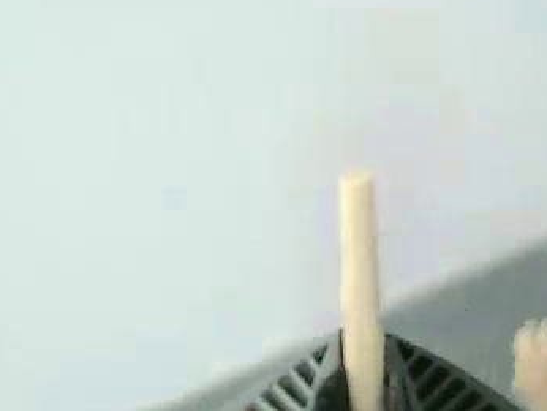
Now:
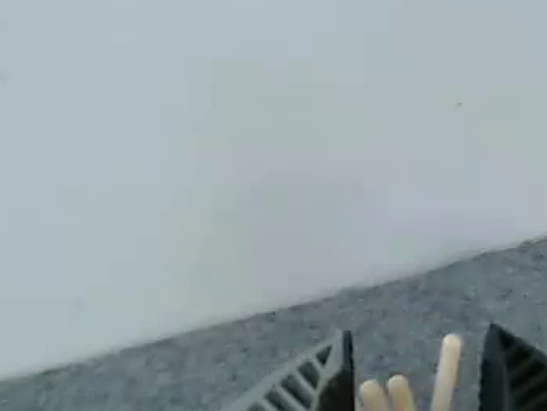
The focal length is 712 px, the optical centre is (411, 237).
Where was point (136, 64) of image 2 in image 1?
[335, 85]
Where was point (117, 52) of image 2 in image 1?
[321, 79]
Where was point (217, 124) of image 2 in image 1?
[400, 121]
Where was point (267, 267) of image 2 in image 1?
[453, 234]
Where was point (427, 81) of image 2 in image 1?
out of view
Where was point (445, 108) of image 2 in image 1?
out of view
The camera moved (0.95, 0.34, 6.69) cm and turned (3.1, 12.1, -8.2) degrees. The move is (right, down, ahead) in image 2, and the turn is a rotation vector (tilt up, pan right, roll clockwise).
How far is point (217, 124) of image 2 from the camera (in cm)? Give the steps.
Same point in image 1: (400, 121)
Lens distortion: small
Corrected for the turn = (400, 121) rotated by (-3.1, -12.1, 8.2) degrees = (262, 147)
Parallax in x = 262 - 217 = 45 px
Pixels from centre = 262 - 411 = -149 px
Depth = (focal length × move right - pixels from centre × move ahead) / parallax = (712 × 0.95 - (-149) × 6.69) / 45 = (676.4 - (-996.81)) / 45 = 1673.21 / 45 = 37.2 cm
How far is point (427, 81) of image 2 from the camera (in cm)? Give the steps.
Same point in image 1: out of view, so can't triangulate
Estimated depth ≈ 41.7 cm
